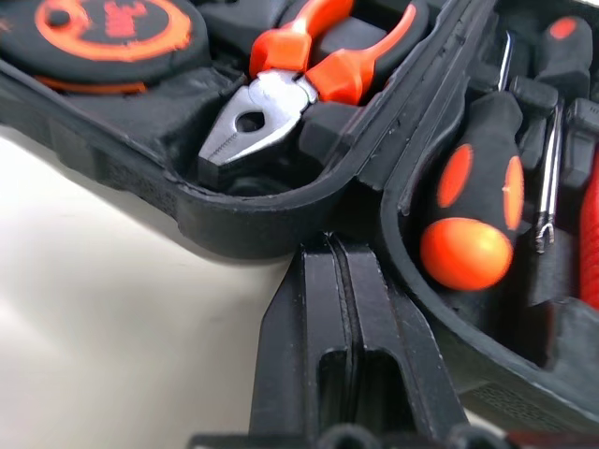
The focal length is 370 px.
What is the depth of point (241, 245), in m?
0.084
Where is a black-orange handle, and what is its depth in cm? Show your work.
Location: (477, 201)
Edge pixels: (439, 181), (522, 199)
Apparent size = sqrt((522 - 439)**2 + (199 - 181)**2) = 85 px
Real size ~ 2.3 cm
Distance = focal length * real size / apparent size = 370 * 2.3 / 85 = 10.0 cm
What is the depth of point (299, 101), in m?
0.110
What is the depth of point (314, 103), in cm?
11.2
